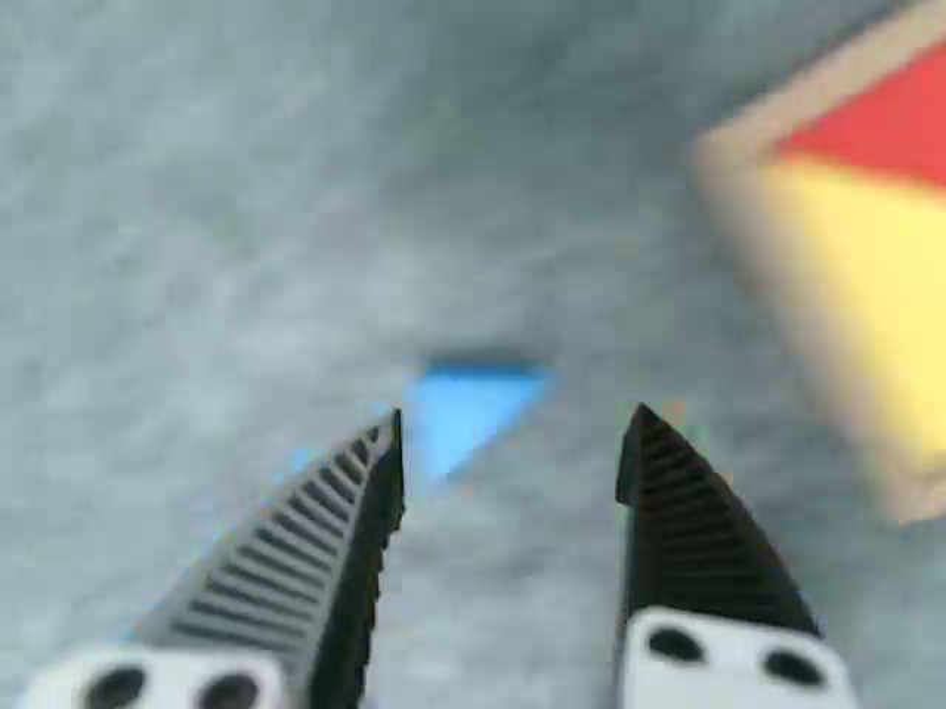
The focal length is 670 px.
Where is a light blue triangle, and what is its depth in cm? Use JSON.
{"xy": [464, 405], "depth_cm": 17.2}
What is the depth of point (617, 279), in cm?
15.9
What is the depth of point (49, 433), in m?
0.18
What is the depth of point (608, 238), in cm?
15.5
